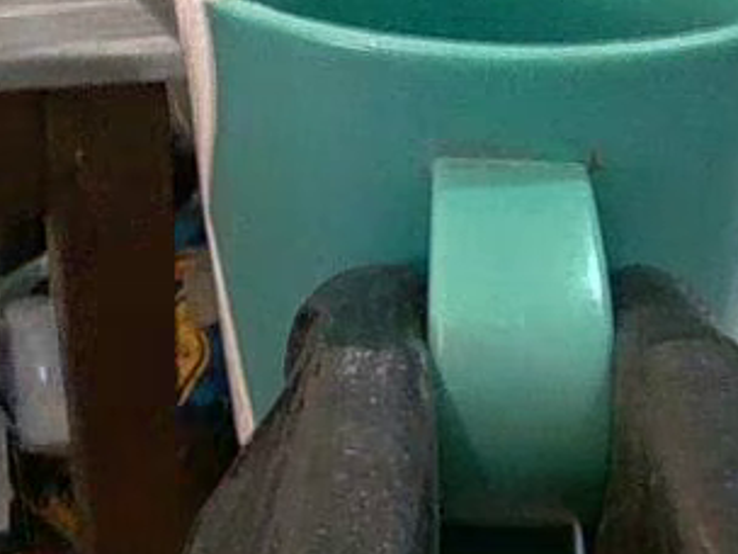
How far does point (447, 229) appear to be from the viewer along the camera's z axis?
0.274 feet

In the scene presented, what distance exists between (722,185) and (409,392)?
0.152ft

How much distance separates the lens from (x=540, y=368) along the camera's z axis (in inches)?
3.00

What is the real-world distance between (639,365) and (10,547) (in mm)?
868

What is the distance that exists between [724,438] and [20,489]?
36.08 inches

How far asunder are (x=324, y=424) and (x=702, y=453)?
25 mm

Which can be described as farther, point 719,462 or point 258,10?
point 258,10

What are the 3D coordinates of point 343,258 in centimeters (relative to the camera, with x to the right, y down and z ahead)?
(-0.2, -0.2, 10.2)

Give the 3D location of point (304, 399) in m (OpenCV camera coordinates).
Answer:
(-0.004, 0.009, 0.070)

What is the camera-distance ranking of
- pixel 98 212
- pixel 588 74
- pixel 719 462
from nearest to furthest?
pixel 719 462, pixel 588 74, pixel 98 212

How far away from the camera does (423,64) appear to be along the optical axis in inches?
3.41

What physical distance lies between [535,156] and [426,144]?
0.01 m

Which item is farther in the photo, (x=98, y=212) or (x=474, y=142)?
(x=98, y=212)

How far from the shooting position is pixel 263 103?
0.10 meters

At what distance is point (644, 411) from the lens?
0.227ft

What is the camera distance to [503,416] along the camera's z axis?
76 millimetres

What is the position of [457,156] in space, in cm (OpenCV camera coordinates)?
(0.8, -1.1, 9.1)

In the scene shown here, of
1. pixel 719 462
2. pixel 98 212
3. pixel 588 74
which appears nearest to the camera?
pixel 719 462

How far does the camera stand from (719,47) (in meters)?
0.09

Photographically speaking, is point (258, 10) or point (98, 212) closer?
point (258, 10)

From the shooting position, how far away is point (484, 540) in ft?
0.28

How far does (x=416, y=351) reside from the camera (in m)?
0.08

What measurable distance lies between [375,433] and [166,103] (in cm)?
44.8
